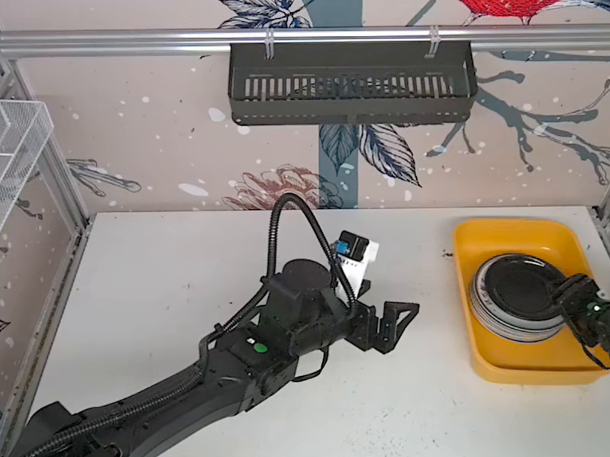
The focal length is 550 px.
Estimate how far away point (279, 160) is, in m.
1.173
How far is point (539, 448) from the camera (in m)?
0.890
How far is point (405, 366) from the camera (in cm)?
98.2
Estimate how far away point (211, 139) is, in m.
1.125
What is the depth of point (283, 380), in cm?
63.3
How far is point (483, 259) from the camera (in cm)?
106.1
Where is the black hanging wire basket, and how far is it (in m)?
(392, 87), 1.069 m
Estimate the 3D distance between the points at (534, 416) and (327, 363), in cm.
43.2
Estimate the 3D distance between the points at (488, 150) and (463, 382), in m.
0.493
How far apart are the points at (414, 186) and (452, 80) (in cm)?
31.1
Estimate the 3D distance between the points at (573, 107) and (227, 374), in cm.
88.0
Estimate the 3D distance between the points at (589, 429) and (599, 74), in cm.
64.1
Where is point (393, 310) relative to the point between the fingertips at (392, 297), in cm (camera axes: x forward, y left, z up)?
-10.1, 1.3, -1.1
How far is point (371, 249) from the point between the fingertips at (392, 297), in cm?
11.5
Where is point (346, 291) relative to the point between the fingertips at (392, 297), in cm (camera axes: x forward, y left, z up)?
-12.0, 7.3, 1.4
